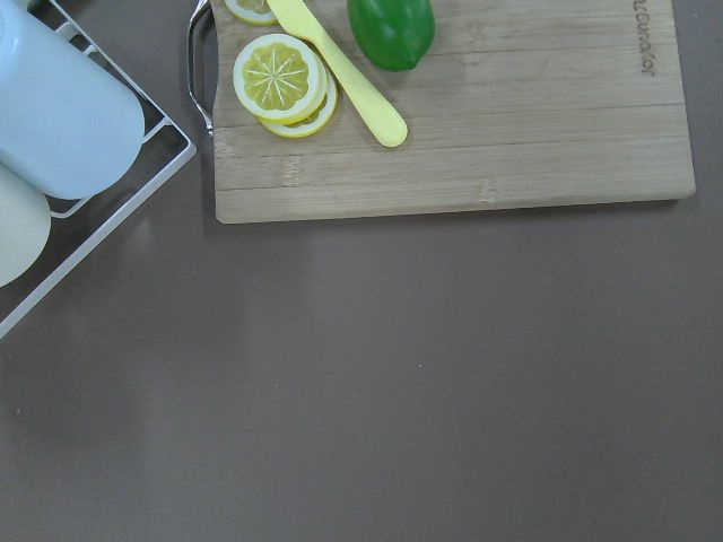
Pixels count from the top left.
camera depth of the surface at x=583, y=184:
35.9 centimeters
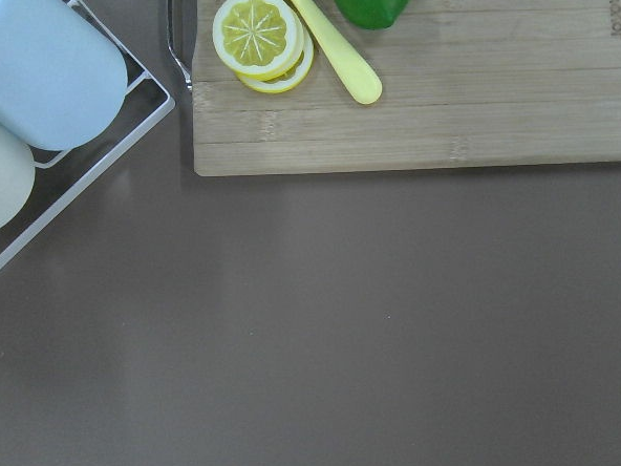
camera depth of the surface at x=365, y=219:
35.3 centimeters
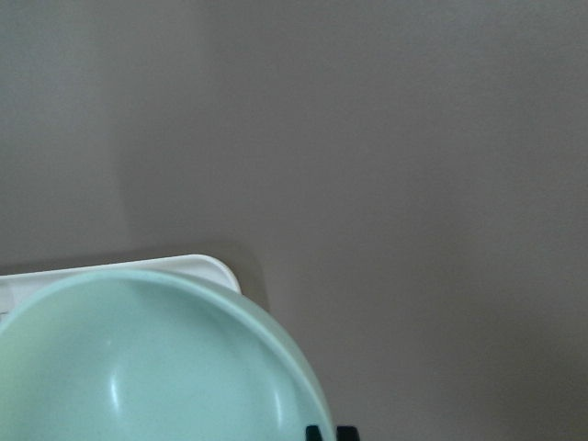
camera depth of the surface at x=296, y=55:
29.1 centimeters
